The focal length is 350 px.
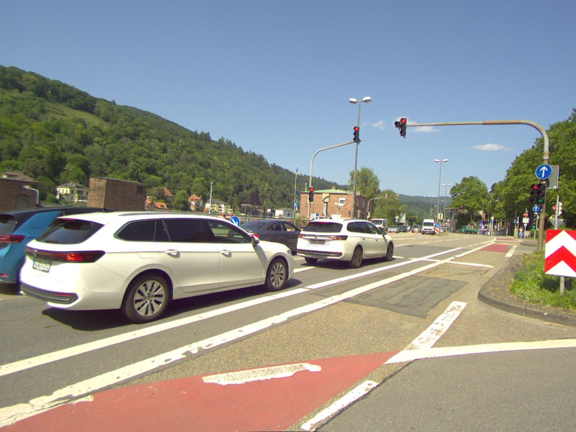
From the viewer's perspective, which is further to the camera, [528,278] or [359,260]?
[359,260]

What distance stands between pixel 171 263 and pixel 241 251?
56.6 inches

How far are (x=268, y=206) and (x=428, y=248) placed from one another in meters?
25.5

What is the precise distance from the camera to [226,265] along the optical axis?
6008 mm

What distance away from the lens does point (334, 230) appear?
10332mm

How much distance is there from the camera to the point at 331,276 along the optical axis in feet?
29.3

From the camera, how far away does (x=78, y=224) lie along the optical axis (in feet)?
15.3

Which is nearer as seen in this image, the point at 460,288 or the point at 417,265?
the point at 460,288

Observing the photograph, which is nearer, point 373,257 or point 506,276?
point 506,276

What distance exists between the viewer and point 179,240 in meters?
5.41

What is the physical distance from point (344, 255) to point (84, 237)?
294 inches

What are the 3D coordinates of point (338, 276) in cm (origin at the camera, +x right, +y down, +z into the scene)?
(123, 143, 869)

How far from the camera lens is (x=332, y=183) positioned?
7323cm

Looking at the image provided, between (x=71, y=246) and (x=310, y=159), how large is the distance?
17.9m

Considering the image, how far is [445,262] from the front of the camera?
12468mm

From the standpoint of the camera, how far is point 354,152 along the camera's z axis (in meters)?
26.9

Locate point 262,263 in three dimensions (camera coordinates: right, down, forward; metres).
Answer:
(-0.48, 0.88, 6.76)

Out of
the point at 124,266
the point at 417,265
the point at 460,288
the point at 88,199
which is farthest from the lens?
the point at 88,199

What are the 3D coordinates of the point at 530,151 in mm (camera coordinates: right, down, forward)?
(45234, -11638, 66188)

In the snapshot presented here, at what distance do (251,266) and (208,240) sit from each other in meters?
1.09

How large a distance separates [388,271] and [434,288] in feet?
7.39

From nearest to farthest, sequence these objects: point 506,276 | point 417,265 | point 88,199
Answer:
point 506,276 → point 417,265 → point 88,199

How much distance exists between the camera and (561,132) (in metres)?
60.9
